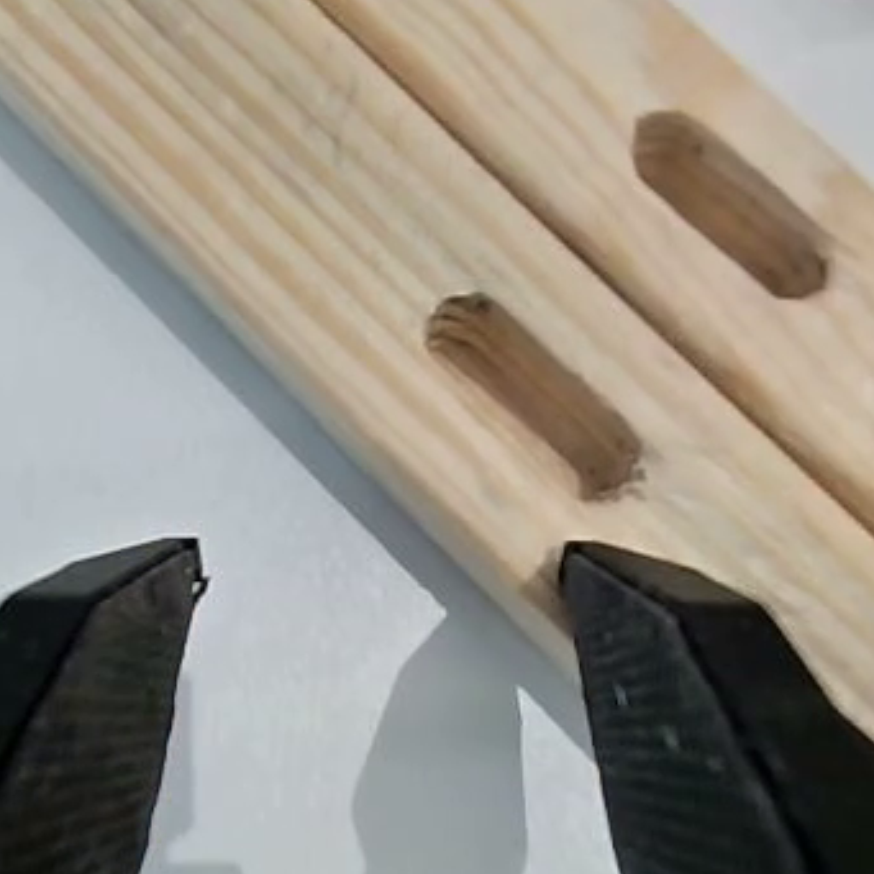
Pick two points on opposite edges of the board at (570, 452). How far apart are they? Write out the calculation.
True size ≈ 3.9 cm
Opposite edges: (465, 564), (671, 346)
Size in pixels = sqrt((671 - 465)^2 + (564 - 346)^2) = 300 px
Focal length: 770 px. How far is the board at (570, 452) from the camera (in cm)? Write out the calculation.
Depth = focal length * true size / size in pixels = 770 * 3.9 / 300 = 10.0 cm
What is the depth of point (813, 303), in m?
0.103
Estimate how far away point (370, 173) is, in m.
0.105
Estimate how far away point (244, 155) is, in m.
0.106
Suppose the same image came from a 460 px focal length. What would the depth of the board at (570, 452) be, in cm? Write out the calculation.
Depth = focal length * true size / size in pixels = 460 * 3.9 / 300 = 6.0 cm
